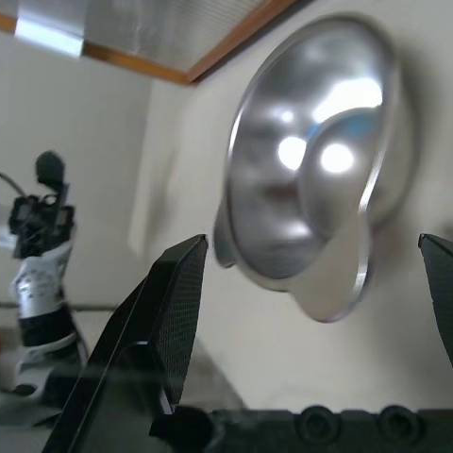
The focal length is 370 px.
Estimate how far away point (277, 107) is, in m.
0.207
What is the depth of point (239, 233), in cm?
20.7
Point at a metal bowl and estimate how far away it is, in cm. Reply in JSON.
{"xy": [307, 169], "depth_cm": 20.5}
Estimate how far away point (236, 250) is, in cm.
20.2
